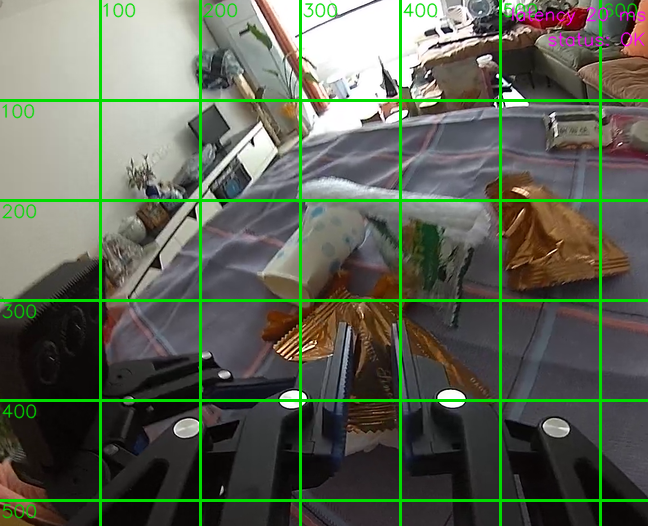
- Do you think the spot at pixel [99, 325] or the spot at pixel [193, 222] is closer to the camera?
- The spot at pixel [99, 325], it seems.
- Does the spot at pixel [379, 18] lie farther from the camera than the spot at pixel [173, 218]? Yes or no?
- yes
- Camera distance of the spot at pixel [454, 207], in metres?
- Around 0.18 meters.
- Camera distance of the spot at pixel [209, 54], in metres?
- Roughly 2.71 meters from the viewpoint.
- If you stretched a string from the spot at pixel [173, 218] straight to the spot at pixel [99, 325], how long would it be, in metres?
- 1.97 meters or so.
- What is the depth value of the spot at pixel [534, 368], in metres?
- The spot at pixel [534, 368] sits about 0.14 meters away.
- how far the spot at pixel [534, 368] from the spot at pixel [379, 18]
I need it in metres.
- Straight line: 4.98 meters.
